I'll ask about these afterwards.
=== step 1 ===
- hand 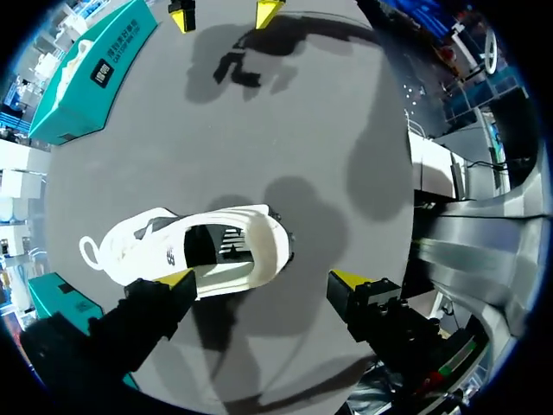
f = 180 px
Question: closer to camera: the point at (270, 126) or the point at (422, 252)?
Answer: point at (270, 126)

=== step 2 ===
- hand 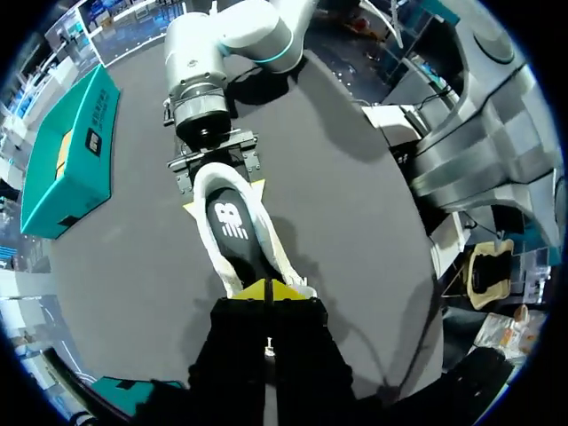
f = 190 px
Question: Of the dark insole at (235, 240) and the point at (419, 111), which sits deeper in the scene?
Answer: point at (419, 111)

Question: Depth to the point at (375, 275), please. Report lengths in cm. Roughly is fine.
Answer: 30

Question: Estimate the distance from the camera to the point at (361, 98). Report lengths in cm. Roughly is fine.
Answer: 138

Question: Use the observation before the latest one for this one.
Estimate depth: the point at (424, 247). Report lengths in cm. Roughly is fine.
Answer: 44

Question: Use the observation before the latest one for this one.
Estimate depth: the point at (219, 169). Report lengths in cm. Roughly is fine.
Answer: 24

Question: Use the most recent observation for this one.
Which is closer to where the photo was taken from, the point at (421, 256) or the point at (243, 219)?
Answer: point at (243, 219)

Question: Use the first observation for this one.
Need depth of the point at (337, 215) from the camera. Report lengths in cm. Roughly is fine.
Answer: 25

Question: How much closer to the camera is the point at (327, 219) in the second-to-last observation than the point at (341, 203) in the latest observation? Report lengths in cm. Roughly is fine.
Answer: 7

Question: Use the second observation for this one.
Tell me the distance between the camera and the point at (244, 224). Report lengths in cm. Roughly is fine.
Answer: 26

